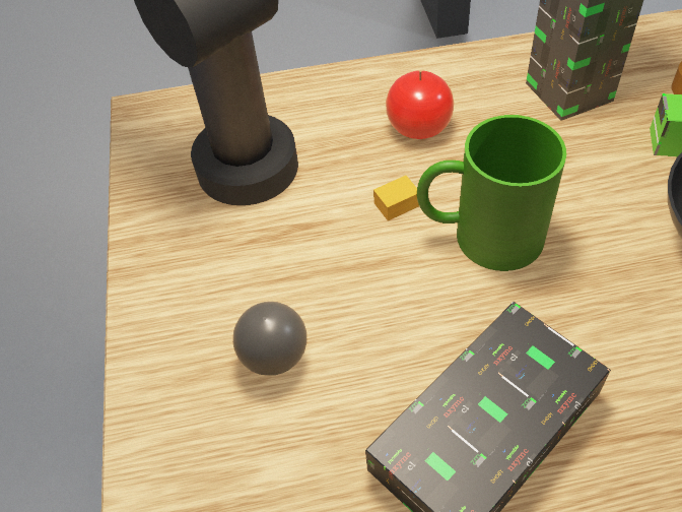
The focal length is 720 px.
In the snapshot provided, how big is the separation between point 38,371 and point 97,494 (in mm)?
303

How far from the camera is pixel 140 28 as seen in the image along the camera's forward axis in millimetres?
2136

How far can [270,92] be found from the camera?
77.8 cm

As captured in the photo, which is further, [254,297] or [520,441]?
[254,297]

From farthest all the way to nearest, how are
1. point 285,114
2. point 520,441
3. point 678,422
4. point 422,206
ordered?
point 285,114
point 422,206
point 678,422
point 520,441

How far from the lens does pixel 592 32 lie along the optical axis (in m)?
0.644

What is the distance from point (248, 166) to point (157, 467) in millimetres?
274

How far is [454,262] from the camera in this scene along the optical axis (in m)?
0.626

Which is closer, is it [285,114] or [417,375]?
[417,375]

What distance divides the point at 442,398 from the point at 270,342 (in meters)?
0.131

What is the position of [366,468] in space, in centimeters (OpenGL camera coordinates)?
(1.9, -15.4, -52.1)

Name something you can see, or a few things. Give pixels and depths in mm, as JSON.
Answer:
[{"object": "box", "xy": [487, 419], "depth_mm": 495}, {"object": "mug", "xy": [498, 207], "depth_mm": 555}, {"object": "block", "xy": [396, 197], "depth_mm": 651}]

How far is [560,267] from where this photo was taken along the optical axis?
2.017 ft

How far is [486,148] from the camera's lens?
0.600 metres

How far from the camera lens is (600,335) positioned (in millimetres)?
572

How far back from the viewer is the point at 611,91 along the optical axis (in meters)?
0.722

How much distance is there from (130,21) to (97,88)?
300 millimetres

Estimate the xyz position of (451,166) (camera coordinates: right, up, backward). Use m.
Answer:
(0.088, 0.071, -0.569)
